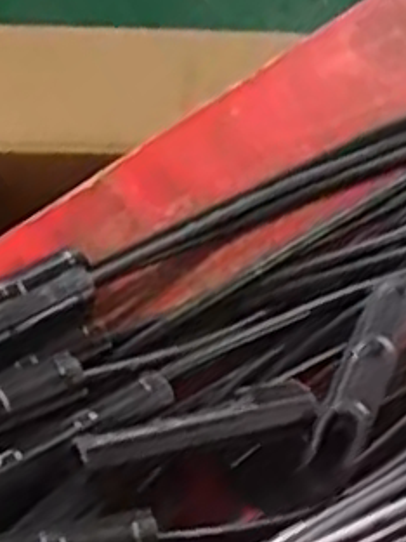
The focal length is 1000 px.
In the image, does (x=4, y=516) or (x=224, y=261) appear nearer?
(x=4, y=516)

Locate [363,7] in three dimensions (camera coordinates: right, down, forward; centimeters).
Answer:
(12.1, -19.9, 80.1)

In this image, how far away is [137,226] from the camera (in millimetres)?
712

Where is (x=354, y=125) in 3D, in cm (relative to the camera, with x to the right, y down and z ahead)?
(11.3, -10.7, 77.7)

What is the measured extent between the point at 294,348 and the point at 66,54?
58.6cm

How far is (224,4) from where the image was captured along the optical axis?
173.8cm

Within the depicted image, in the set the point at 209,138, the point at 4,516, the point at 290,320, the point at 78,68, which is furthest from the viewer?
the point at 78,68

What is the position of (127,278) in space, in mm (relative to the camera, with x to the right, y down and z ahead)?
(-51, 5, 676)

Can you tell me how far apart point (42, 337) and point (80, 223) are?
0.422 feet

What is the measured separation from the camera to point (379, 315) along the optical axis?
655 mm

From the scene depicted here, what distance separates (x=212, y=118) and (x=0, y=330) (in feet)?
0.82

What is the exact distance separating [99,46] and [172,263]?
0.51m

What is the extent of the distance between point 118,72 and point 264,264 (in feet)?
1.70

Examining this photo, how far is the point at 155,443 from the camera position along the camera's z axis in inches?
21.47

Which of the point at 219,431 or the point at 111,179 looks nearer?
the point at 219,431

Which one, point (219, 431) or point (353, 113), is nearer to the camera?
point (219, 431)

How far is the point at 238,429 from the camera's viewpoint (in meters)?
0.57

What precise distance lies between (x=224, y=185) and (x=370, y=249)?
0.11 m

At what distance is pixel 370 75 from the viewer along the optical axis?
2.577 ft

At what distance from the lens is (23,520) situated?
1.809 ft

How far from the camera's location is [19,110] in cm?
111.8

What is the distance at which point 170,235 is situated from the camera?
688 mm

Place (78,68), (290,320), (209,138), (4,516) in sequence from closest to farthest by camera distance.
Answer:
(4,516) < (290,320) < (209,138) < (78,68)
